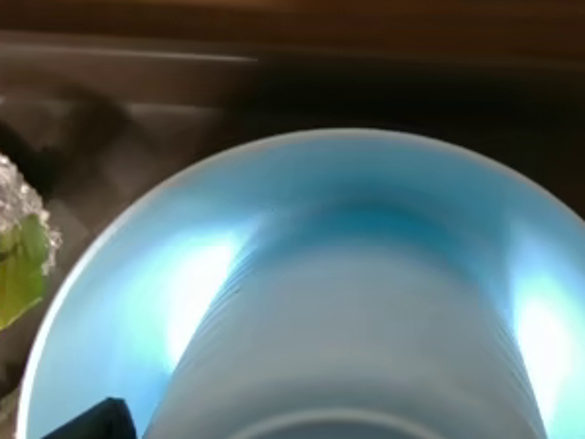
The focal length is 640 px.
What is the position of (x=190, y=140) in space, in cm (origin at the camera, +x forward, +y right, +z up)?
(16.2, -2.5, 1.9)

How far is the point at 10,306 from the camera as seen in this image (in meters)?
0.127

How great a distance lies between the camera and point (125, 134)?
0.165 meters

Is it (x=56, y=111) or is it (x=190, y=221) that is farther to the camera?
(x=56, y=111)

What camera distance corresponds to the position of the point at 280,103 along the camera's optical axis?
158 mm

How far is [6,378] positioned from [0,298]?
6.0 cm

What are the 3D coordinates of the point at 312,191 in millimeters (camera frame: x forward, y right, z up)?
(115, 4, 5)

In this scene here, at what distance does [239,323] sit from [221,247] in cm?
2.9

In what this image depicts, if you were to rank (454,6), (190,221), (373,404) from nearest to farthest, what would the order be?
(373,404) < (190,221) < (454,6)

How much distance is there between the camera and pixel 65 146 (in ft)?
0.547

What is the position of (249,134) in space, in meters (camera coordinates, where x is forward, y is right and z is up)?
(0.160, -0.010, 0.021)

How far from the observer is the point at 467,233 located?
0.114 meters

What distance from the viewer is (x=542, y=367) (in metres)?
0.115

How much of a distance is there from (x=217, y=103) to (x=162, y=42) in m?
0.020

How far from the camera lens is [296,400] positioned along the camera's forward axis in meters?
0.073

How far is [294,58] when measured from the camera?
0.156 meters

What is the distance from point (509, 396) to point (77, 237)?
0.400 feet

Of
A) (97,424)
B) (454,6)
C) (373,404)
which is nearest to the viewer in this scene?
(373,404)

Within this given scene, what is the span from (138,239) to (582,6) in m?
0.115

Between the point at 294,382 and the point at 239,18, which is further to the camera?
the point at 239,18

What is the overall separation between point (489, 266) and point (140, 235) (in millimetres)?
62

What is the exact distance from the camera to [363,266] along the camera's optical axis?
101 mm

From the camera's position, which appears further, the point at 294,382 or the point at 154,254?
the point at 154,254
